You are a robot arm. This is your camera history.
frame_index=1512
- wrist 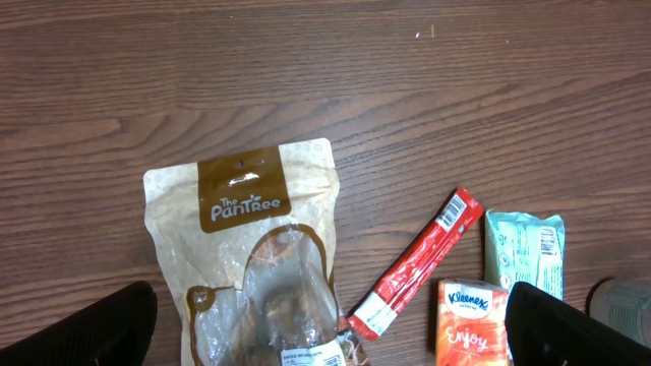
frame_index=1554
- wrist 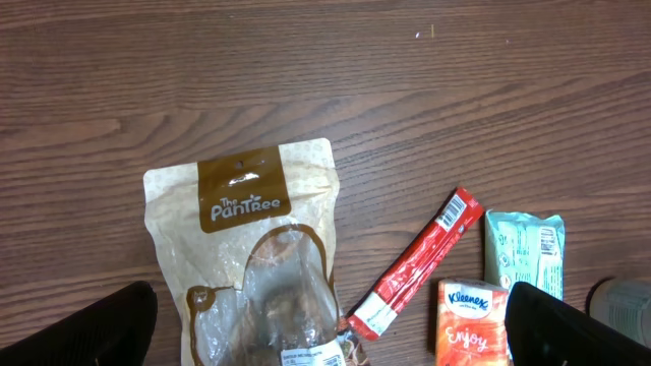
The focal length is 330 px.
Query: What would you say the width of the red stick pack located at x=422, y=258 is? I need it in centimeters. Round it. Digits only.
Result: 3
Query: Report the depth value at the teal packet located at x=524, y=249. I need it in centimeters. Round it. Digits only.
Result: 29
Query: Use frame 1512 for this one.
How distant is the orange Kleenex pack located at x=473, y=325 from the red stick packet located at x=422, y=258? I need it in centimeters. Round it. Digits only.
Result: 6
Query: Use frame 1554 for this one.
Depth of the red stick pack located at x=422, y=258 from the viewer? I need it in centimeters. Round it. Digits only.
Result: 29
